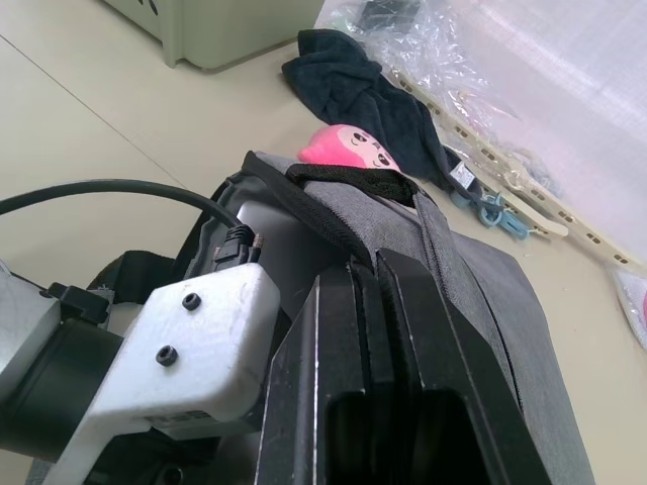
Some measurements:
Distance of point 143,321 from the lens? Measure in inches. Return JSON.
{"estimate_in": 4.8}
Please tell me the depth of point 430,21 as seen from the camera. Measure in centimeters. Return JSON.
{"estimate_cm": 55.0}
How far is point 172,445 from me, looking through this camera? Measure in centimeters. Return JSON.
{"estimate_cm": 11.3}
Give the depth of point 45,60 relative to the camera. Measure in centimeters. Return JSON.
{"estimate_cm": 33.4}
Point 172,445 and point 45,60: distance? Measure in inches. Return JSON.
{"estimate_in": 14.2}
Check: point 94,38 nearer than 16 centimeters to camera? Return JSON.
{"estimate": false}
